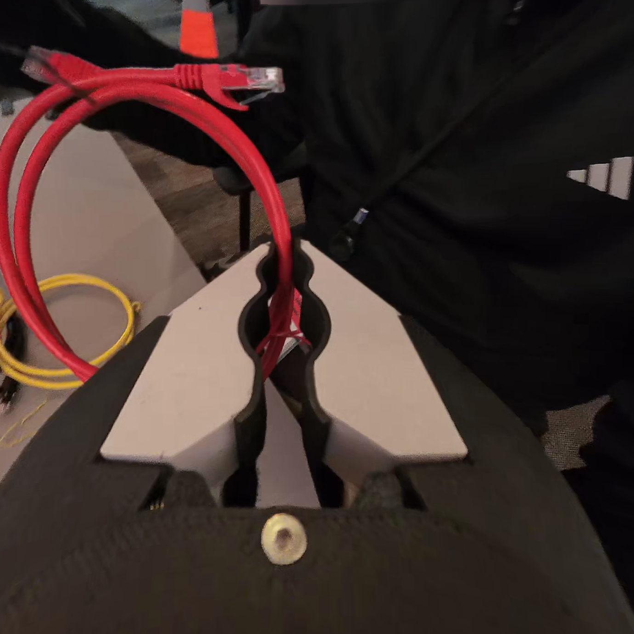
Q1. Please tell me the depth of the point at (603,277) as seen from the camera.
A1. Around 27 cm

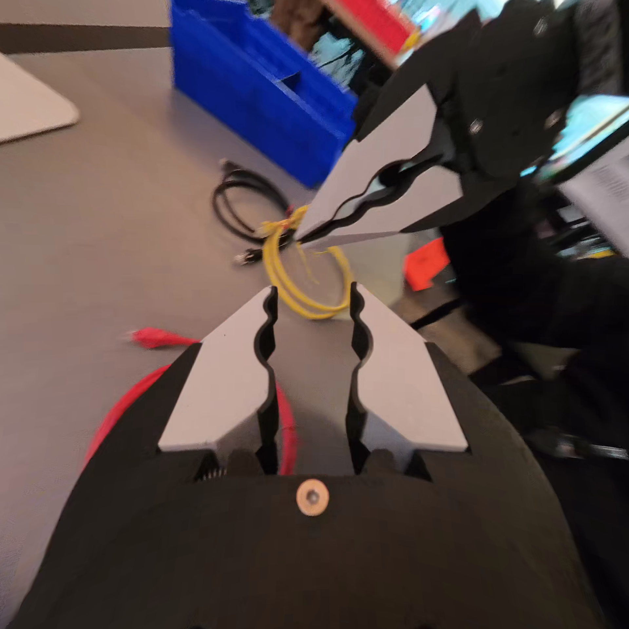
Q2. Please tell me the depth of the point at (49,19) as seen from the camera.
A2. Around 35 cm

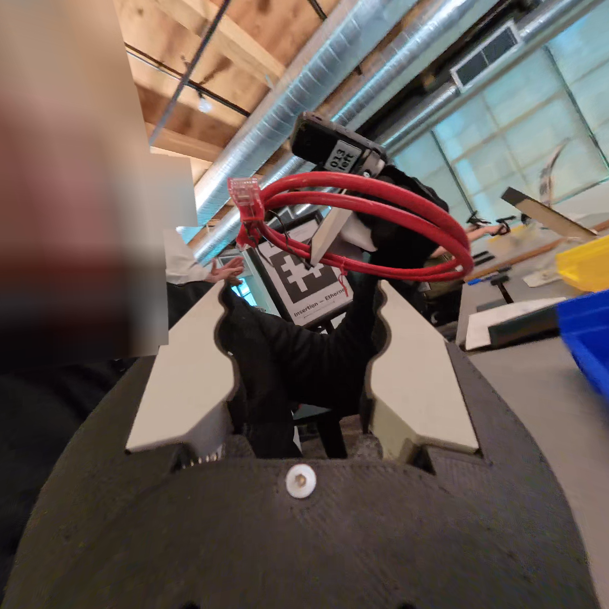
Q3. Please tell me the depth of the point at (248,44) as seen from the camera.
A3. Around 224 cm

